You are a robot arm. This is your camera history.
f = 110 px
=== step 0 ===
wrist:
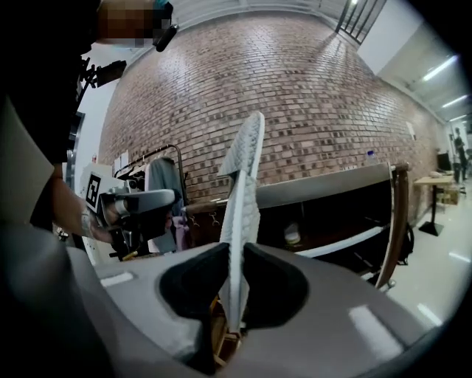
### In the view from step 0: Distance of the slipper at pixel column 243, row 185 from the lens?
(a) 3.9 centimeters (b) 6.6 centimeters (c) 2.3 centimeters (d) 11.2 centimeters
(d) 11.2 centimeters

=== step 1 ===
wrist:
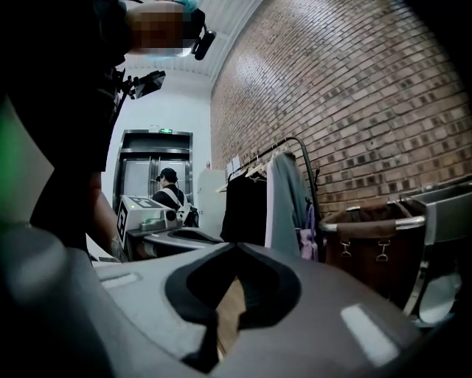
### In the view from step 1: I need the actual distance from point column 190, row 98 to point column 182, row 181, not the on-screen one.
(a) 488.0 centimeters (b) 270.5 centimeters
(b) 270.5 centimeters

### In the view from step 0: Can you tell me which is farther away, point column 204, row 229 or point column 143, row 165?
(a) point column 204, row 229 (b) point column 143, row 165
(b) point column 143, row 165

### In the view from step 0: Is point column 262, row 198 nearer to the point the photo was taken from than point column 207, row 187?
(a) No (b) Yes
(b) Yes

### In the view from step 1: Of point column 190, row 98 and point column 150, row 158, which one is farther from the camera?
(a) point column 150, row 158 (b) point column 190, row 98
(b) point column 190, row 98

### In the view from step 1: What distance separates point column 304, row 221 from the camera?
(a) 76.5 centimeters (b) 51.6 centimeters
(b) 51.6 centimeters

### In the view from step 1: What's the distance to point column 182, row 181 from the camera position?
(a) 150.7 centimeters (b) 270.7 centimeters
(b) 270.7 centimeters

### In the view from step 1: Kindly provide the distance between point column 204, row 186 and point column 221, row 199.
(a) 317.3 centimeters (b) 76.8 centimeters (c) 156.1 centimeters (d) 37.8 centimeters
(d) 37.8 centimeters

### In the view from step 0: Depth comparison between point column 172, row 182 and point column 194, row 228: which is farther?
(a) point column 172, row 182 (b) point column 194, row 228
(a) point column 172, row 182

